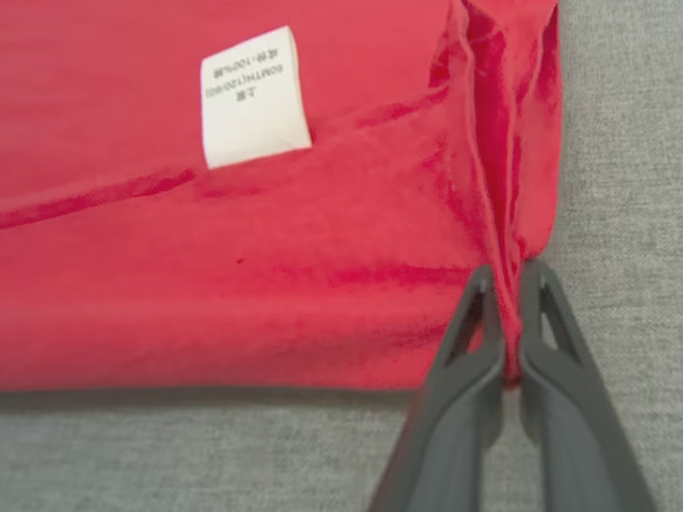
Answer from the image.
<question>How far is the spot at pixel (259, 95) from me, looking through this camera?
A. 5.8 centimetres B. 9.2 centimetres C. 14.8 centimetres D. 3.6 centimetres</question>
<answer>C</answer>
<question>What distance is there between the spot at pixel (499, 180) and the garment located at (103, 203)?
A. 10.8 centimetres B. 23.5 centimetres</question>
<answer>A</answer>
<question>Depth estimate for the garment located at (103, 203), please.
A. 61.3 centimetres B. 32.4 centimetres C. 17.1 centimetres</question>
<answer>C</answer>
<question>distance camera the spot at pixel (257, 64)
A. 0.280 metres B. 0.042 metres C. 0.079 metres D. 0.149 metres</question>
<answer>D</answer>
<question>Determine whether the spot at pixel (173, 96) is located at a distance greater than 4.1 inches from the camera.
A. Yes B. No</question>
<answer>A</answer>
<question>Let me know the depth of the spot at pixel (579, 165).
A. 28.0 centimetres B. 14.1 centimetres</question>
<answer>B</answer>
